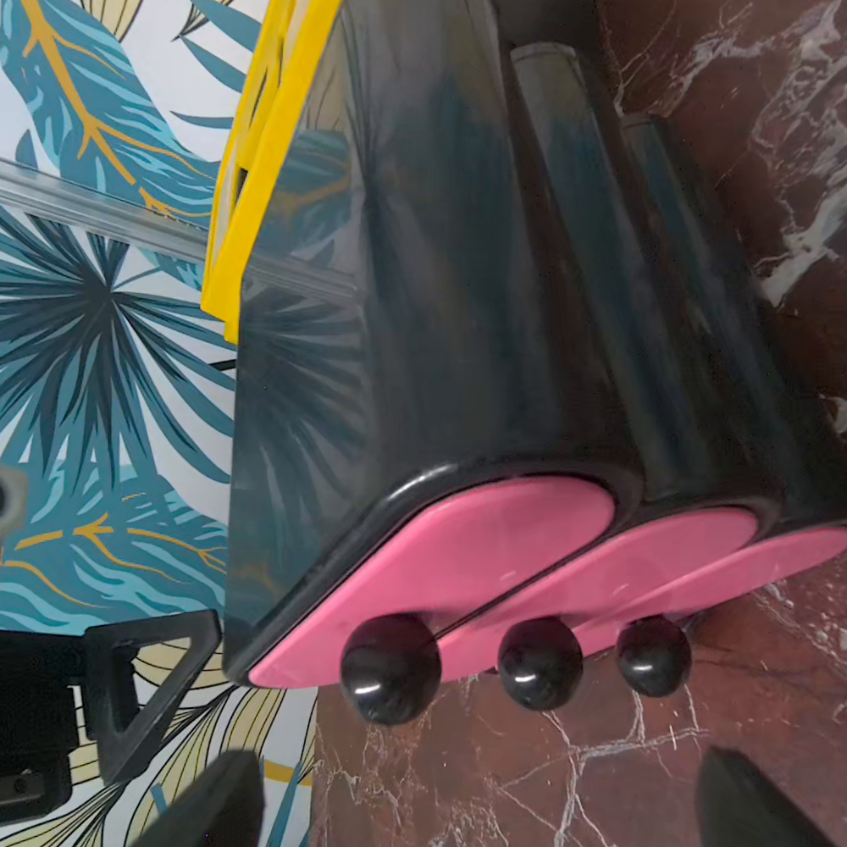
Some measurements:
Input: How far is it, along the gripper's heading, from the fingertips to the black knob located at [390, 653] in cm?
Output: ~5.4 cm
Input: In this wrist-cam shot, is the black knob located at [390, 653] right of the fingers? Reply YES or NO.
Output: NO
